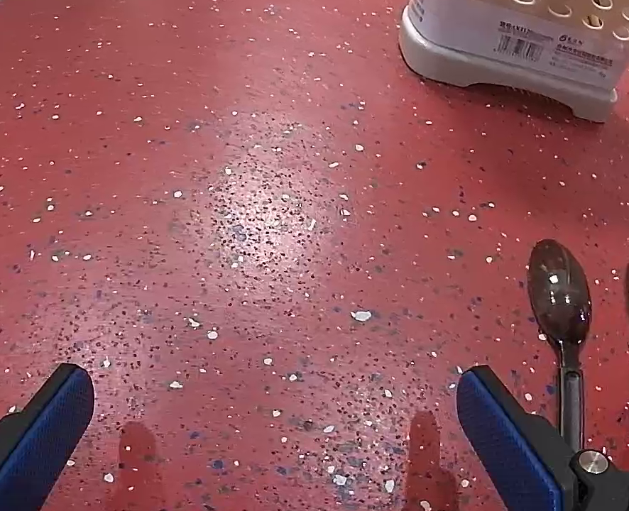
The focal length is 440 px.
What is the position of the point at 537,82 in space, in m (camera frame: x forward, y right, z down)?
(0.229, 0.139, -0.104)

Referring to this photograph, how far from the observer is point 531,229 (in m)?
0.18

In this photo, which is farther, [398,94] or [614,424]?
[398,94]

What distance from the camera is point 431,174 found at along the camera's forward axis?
0.20 meters

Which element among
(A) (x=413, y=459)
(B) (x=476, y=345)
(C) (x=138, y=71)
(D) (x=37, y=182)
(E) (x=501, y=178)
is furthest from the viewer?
(C) (x=138, y=71)

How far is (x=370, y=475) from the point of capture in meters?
0.12

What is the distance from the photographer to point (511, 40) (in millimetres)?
213

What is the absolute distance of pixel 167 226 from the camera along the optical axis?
16.7 cm

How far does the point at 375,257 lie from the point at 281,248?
36 millimetres

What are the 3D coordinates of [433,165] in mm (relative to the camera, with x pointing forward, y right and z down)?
(201, 57, -42)

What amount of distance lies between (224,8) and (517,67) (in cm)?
20.9

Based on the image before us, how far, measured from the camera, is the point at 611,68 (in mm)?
213

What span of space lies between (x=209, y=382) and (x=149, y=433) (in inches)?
1.01

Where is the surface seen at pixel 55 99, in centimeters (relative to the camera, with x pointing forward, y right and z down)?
(21.2, -15.0, -9.1)

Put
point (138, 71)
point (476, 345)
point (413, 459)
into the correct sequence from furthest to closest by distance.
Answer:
point (138, 71)
point (476, 345)
point (413, 459)

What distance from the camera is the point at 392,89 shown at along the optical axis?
234 millimetres

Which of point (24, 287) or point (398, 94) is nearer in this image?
point (24, 287)

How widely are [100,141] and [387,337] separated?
16.2cm

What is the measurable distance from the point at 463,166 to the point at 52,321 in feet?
0.63

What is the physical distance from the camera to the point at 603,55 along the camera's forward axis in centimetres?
20.5

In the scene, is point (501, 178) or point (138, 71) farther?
point (138, 71)

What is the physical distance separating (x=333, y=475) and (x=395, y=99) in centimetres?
19.0

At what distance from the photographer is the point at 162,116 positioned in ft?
0.68
